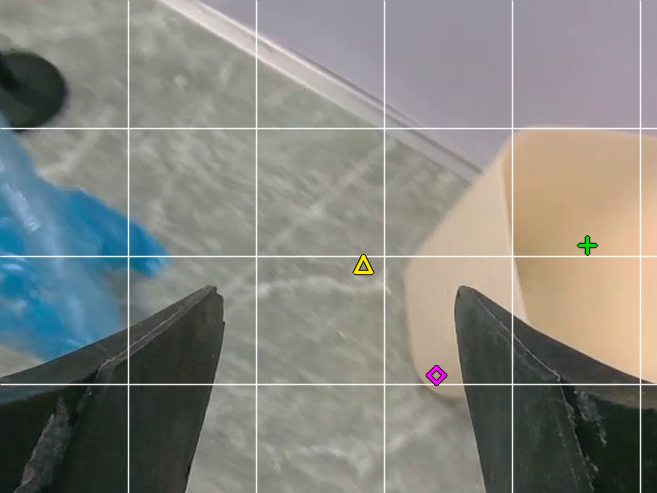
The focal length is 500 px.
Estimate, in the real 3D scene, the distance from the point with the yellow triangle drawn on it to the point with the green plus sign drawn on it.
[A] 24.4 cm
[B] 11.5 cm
A
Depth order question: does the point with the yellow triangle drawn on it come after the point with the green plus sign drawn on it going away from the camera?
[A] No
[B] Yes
B
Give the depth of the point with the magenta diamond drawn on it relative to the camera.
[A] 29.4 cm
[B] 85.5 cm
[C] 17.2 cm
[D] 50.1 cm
D
